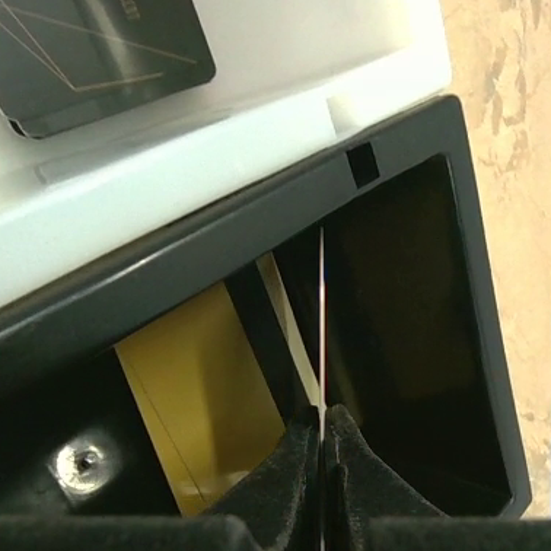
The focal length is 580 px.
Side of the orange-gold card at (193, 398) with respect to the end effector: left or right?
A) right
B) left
B
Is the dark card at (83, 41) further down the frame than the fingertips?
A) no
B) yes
A
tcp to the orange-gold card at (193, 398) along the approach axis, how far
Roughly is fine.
14 mm
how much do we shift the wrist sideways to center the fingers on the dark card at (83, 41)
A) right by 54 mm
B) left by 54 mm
B
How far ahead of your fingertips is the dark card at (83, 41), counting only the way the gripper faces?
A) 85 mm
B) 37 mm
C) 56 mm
C
